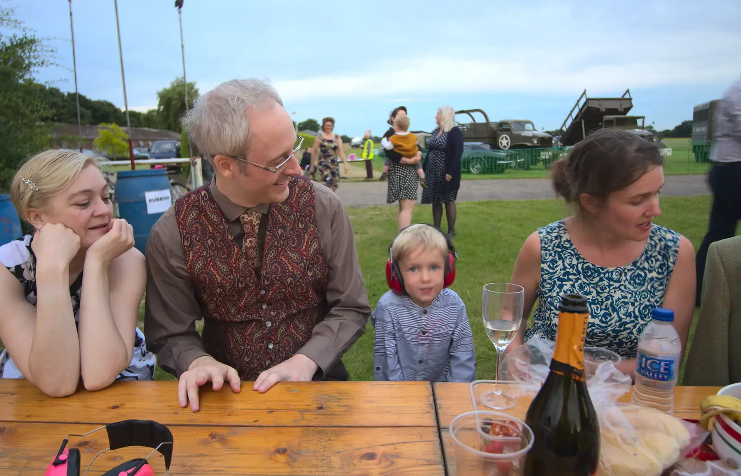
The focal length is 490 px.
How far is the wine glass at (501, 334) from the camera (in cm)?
128.1
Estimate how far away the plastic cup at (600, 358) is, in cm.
116.6
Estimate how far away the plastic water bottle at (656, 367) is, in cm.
109.8
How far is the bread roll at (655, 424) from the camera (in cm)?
93.3
